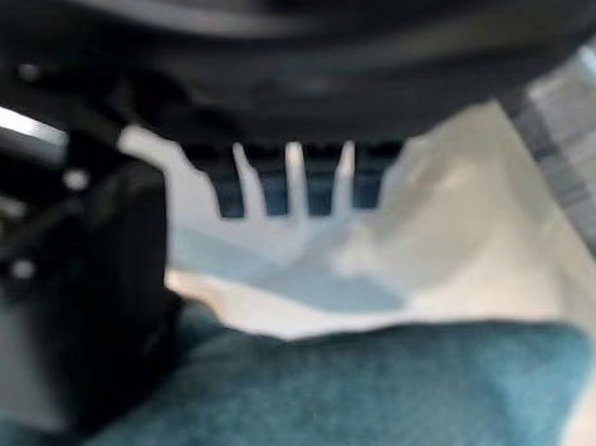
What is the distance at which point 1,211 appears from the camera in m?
0.054

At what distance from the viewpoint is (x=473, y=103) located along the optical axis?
0.217 feet

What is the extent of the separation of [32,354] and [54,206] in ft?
0.084

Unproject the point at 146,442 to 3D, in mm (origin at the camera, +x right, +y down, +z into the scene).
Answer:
(-29, 43, 75)

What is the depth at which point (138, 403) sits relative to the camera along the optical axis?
0.085 m

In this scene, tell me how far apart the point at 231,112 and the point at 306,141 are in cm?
2.2

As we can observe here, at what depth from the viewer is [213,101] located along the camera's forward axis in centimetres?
6.3

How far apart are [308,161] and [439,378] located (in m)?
0.068

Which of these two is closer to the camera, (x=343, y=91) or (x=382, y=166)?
(x=343, y=91)

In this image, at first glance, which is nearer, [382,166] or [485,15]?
[485,15]

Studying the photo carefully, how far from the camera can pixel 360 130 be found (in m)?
0.079

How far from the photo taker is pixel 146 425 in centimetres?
7.9

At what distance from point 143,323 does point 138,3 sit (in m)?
0.062

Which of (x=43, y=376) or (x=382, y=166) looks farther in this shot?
(x=382, y=166)

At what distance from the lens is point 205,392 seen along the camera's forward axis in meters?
0.085

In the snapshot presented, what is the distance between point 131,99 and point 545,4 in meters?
0.060

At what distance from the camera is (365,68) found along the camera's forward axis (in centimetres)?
5.3

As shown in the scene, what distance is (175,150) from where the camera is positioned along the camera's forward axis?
0.953ft

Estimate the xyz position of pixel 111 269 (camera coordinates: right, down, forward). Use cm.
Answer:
(-3.3, 0.8, 6.8)

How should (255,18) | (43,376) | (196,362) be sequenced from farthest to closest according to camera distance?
(196,362)
(43,376)
(255,18)

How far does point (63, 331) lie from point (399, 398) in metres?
0.078

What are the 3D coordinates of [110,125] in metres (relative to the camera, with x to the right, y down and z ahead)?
(-0.030, -0.016, 0.062)

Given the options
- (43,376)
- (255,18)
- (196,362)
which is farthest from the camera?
(196,362)
